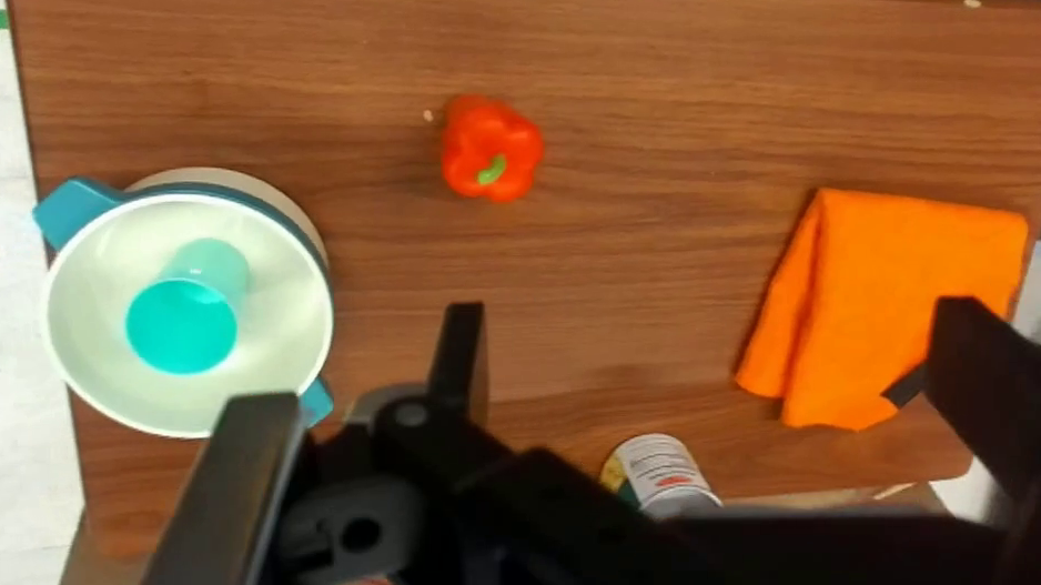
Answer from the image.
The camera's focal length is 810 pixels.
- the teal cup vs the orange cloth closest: the teal cup
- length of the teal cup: 6.3 centimeters
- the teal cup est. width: 4.5 centimeters
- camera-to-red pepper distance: 37.6 centimeters
